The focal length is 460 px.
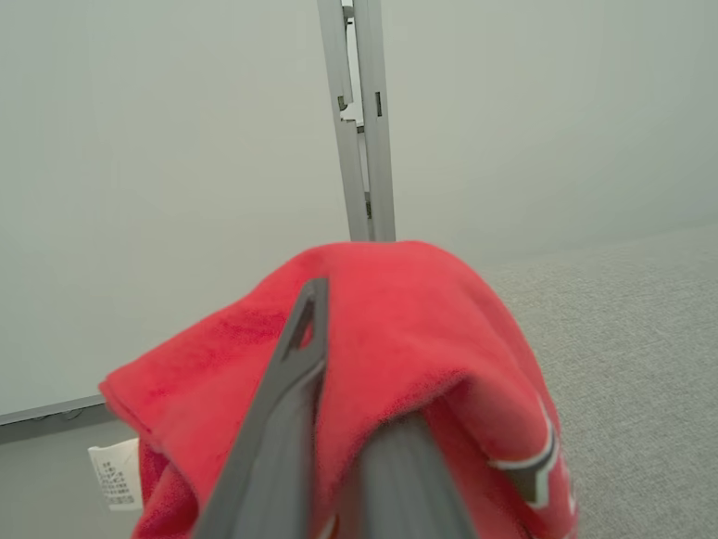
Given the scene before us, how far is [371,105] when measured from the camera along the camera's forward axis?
0.67 m

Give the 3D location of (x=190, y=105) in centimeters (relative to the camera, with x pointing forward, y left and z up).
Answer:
(60.6, 23.3, 22.8)

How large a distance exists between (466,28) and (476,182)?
0.758ft

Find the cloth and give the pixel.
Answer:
(410, 322)

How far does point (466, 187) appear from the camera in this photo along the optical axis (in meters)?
0.76

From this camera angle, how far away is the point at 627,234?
86.2cm

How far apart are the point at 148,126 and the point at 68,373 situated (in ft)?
1.47

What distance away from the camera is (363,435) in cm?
6.9

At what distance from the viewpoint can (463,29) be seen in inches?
25.44

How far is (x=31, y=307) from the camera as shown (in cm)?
67.1

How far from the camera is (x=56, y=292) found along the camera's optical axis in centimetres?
67.1

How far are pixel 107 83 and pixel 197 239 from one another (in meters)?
0.25

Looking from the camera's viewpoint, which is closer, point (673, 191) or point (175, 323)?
point (175, 323)

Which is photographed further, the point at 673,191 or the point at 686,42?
the point at 673,191

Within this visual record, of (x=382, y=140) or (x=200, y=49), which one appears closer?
(x=200, y=49)

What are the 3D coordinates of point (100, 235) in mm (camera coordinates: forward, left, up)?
(650, 388, 51)

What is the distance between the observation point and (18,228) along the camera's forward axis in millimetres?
616

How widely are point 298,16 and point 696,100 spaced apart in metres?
0.67
